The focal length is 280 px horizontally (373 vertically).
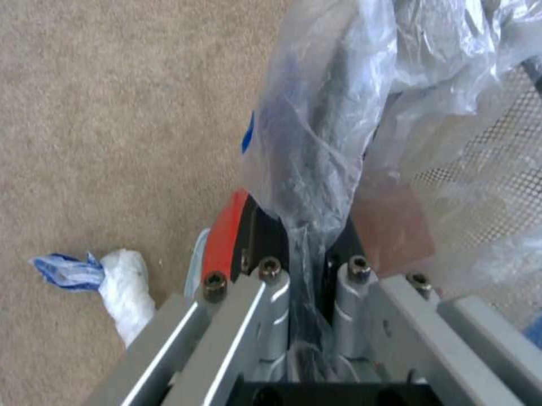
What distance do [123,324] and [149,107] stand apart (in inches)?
9.29

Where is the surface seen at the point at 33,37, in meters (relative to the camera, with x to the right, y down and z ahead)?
(-0.340, -0.177, 0.394)

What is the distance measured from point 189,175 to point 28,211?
21.2 cm

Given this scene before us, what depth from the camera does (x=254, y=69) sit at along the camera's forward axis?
0.469m

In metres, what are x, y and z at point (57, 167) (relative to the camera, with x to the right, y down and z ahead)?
(-0.295, -0.036, 0.381)

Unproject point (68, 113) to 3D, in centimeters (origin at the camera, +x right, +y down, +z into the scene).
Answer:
(-29.0, -9.6, 39.3)

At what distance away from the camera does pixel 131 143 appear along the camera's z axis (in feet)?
1.341

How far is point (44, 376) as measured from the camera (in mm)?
350

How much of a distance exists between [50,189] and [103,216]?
73 mm

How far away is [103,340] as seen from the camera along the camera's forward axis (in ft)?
1.213

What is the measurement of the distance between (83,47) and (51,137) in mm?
113

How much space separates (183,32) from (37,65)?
20.8 cm

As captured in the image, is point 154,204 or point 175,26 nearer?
point 154,204

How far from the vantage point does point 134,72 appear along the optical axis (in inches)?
16.60

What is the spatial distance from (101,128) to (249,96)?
0.742 feet

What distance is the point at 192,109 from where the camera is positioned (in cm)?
43.6

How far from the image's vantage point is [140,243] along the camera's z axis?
395mm

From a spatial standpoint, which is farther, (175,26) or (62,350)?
(175,26)

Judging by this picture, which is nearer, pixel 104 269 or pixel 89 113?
pixel 104 269

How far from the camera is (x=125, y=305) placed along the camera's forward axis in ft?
1.116

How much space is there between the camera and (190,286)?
360 millimetres
